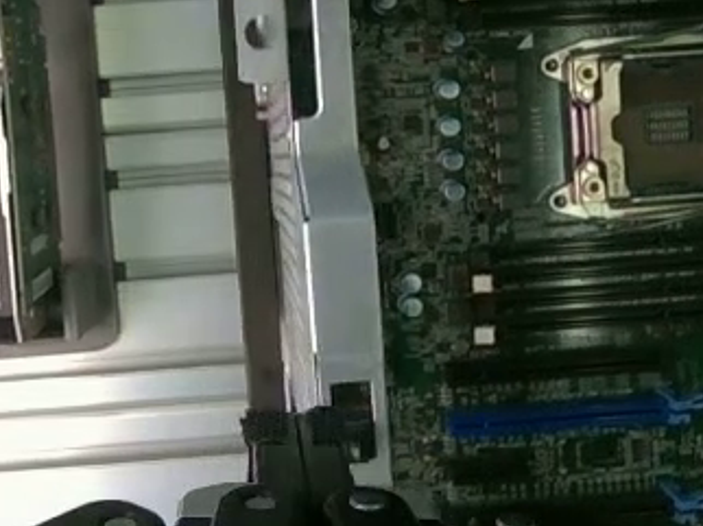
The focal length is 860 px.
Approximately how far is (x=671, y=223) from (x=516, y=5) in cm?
11.1

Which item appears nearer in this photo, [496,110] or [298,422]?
[298,422]

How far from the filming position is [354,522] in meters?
0.109

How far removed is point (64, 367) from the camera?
366mm

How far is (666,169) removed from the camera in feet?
1.218

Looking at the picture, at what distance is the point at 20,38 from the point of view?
287 mm

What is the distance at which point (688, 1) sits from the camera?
0.364m

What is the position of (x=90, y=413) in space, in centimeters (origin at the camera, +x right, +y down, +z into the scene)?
(-11.3, 6.5, 36.9)

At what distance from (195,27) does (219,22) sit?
21mm

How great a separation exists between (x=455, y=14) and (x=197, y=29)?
10.8cm

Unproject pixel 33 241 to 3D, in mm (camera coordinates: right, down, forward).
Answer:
(-113, -7, 295)

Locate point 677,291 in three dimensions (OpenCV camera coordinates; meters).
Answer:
(0.134, 0.011, 0.379)

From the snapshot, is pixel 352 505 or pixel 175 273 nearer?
pixel 352 505

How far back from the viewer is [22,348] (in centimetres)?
35.4

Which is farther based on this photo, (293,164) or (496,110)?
(496,110)

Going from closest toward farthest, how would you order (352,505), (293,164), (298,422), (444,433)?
(352,505) → (298,422) → (293,164) → (444,433)

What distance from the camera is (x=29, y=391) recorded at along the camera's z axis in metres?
0.365

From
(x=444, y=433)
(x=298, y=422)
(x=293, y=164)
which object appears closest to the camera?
(x=298, y=422)

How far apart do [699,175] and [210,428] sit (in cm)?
23.2

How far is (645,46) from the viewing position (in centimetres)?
36.4

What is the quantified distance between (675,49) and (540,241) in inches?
3.82

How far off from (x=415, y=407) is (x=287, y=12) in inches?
8.07

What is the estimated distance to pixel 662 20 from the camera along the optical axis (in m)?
0.364
